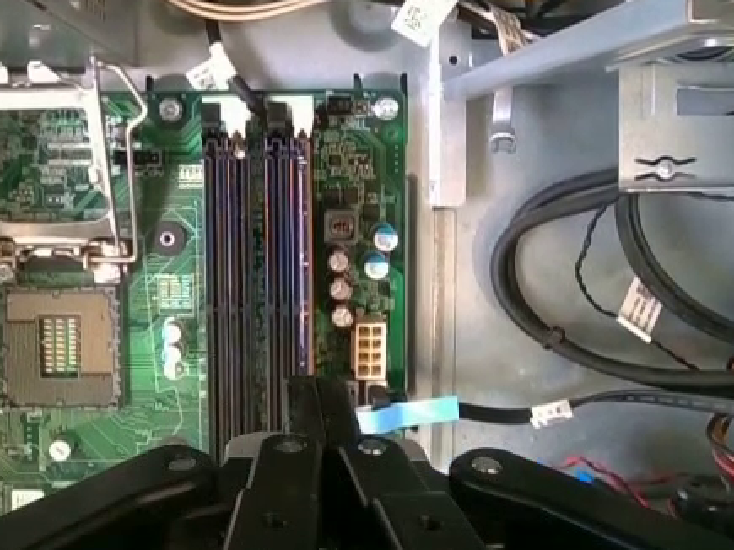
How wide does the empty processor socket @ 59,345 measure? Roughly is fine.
0.04 m
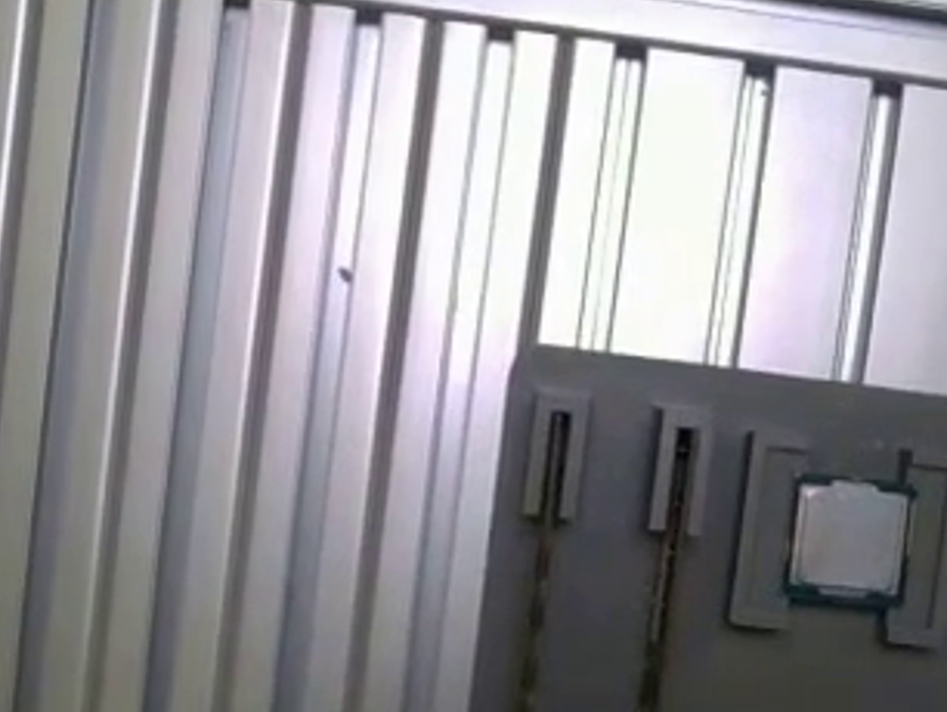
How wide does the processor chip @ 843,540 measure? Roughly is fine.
0.03 m
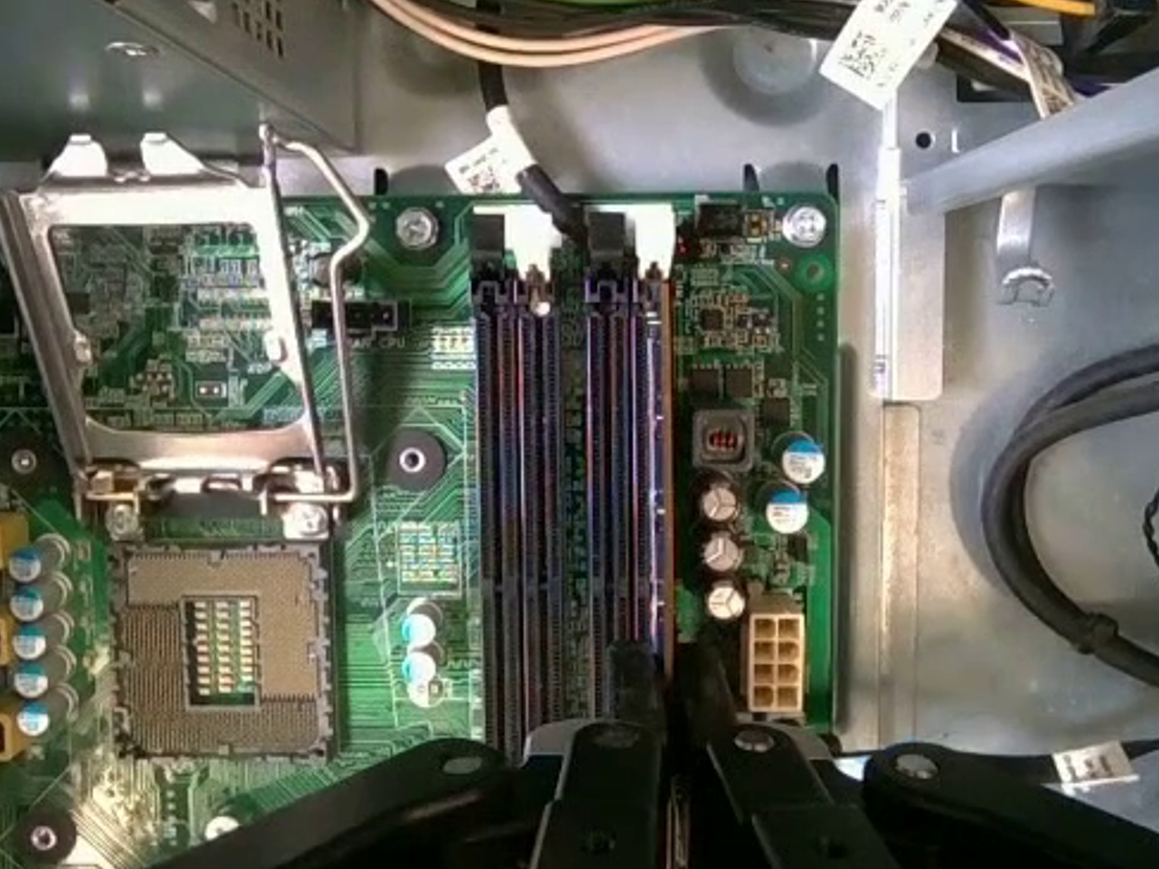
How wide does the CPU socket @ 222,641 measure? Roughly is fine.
0.04 m
